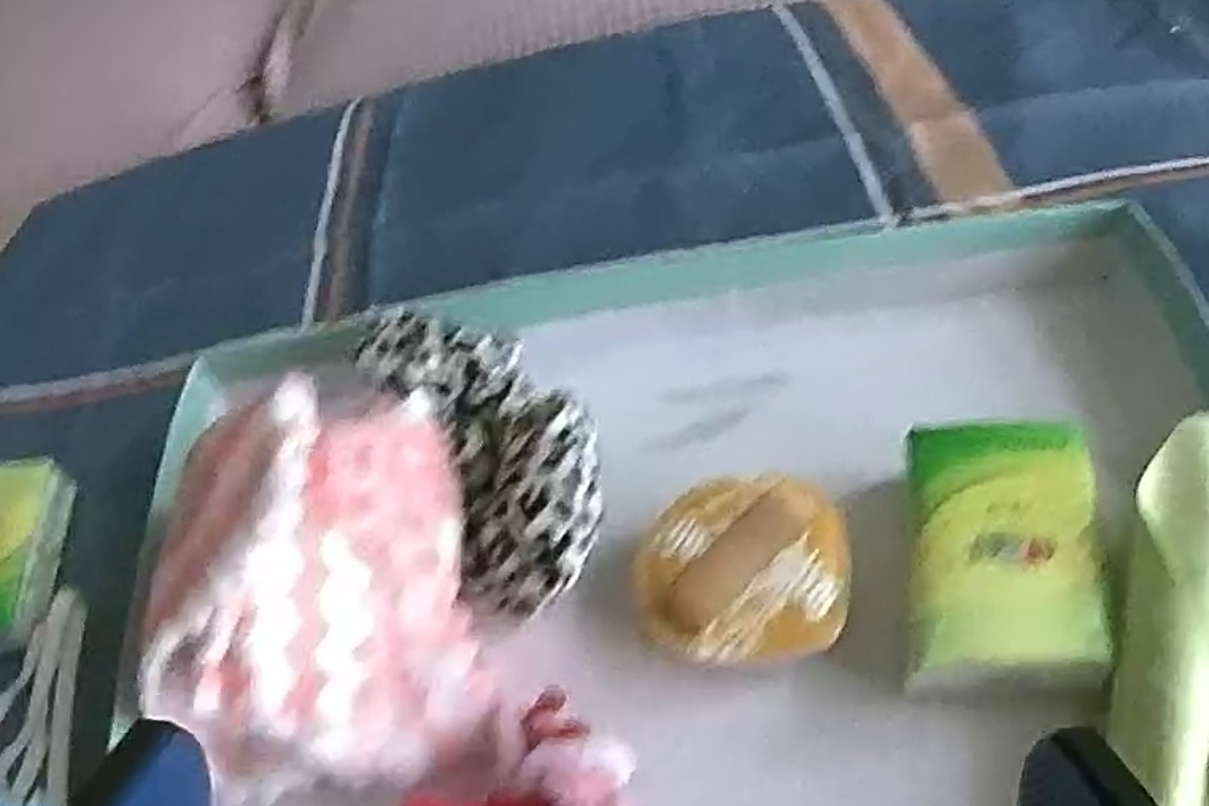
To move the lime-green cloth @ 1208,641 closer to the middle of the picture, which way would it have to go, right or left?
Left
Suppose the frame were flipped horizontally; would the leopard-print scrunchie @ 525,466 then be leftward of the round yellow packet @ 739,585?
No
